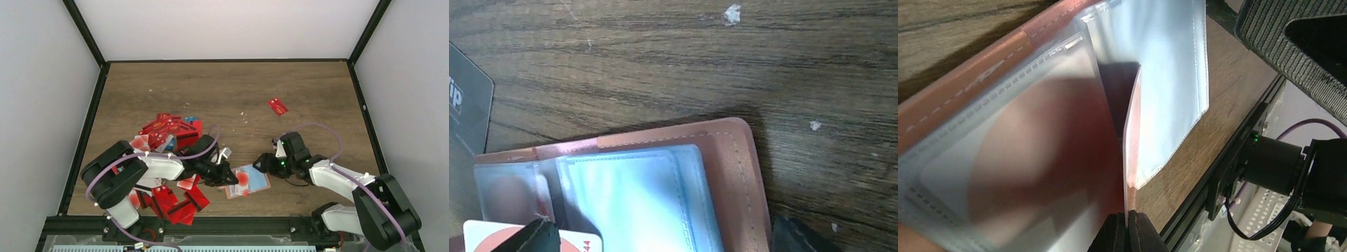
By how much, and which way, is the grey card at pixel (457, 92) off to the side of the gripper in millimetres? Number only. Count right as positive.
-116
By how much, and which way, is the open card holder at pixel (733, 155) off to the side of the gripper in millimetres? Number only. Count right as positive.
18
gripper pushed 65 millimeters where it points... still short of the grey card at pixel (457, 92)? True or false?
True.
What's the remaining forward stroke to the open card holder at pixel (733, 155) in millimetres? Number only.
12
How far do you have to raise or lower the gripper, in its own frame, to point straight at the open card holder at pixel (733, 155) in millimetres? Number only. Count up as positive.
19
